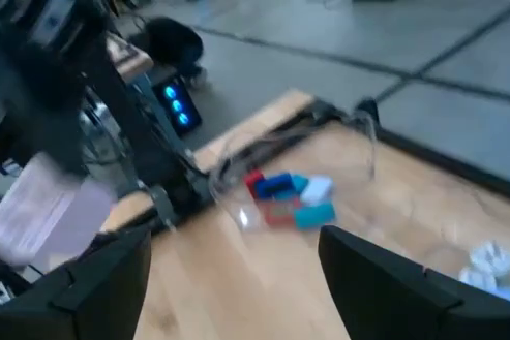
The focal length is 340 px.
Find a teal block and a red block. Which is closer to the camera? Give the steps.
Teal block: at (313, 216), depth: about 53.6 cm
Red block: at (253, 176), depth: about 59.5 cm
Compare the depths: 53.6 < 59.5
Answer: teal block
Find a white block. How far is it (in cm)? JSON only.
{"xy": [316, 194], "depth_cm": 56.2}
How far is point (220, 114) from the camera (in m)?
2.712
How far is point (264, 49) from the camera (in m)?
3.298
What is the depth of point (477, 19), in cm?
223.7
